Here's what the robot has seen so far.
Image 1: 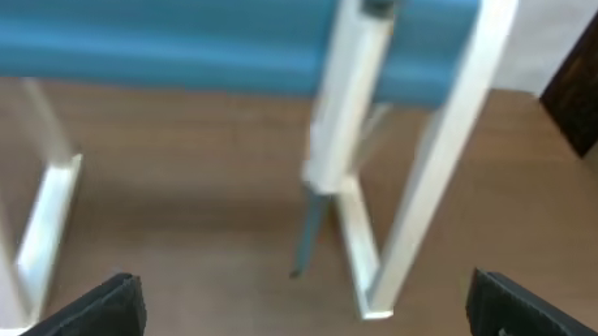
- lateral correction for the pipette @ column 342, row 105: 1.6 cm to the right
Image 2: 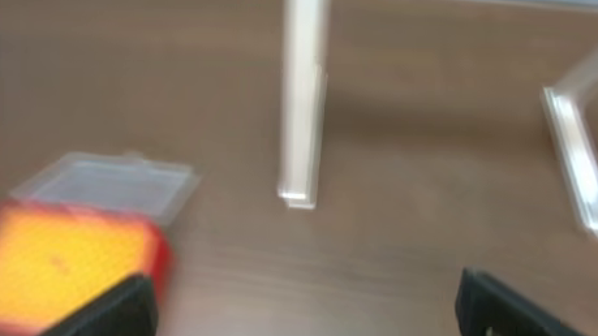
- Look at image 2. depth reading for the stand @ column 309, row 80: 30.7 cm
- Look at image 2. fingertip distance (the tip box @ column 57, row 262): 28.4 cm
